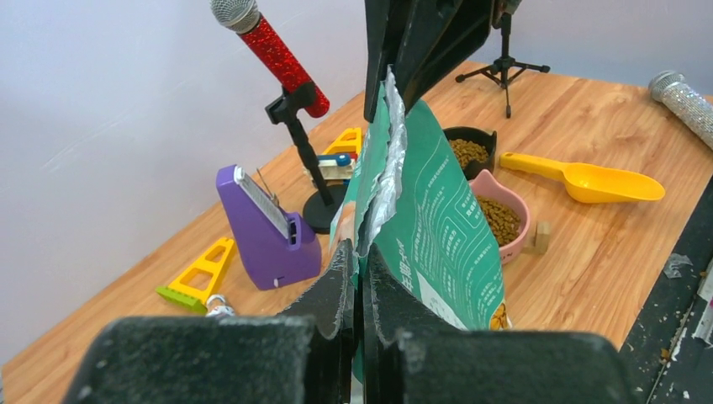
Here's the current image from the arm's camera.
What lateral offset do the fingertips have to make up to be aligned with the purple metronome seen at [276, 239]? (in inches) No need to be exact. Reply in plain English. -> The lateral shift required before the jaws line up with the purple metronome seen at [276, 239] is 5 inches to the left.
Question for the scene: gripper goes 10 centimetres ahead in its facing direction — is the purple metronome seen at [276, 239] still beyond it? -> yes
